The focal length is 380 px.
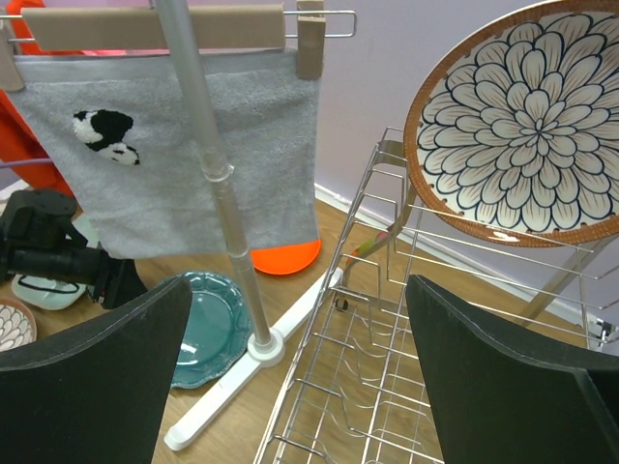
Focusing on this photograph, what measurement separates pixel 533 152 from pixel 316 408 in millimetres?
446

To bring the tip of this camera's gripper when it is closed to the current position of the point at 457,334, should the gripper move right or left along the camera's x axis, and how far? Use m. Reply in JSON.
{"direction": "right", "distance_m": 0.043}

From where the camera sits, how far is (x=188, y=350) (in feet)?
1.983

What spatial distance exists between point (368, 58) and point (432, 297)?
560 millimetres

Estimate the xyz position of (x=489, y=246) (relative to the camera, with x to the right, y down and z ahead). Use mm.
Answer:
(322, 23, 686)

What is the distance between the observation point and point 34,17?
0.877 feet

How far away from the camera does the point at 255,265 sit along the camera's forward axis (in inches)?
27.78

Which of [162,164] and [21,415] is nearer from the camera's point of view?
[21,415]

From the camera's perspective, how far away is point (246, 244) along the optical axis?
0.411 meters

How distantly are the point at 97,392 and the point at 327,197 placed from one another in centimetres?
75.9

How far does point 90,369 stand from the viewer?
8.2 centimetres

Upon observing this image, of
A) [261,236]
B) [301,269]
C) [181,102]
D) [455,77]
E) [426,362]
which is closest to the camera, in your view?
[426,362]

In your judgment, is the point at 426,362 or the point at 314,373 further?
the point at 314,373

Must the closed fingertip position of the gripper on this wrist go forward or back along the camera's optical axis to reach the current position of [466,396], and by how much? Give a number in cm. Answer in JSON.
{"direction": "back", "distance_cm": 5.8}

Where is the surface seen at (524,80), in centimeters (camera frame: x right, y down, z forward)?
(15.6, -11.3, 27.6)

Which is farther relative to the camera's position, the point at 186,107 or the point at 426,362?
the point at 186,107

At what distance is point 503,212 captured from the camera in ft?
1.150

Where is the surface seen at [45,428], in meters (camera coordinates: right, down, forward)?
(-0.049, 0.036, 0.069)

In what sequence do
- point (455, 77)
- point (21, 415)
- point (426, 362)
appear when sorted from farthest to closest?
point (455, 77)
point (426, 362)
point (21, 415)

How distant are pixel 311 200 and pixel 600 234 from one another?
265mm

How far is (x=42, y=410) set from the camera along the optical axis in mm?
68

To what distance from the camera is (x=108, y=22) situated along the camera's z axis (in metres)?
0.268

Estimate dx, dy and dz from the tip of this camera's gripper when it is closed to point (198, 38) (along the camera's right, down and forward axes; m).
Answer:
(-0.076, -0.161, 0.124)

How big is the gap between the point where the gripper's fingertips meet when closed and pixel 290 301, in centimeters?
53.1

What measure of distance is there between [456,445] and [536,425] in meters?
0.042

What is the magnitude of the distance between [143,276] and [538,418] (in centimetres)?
72.3

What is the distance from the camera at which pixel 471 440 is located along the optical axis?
90mm
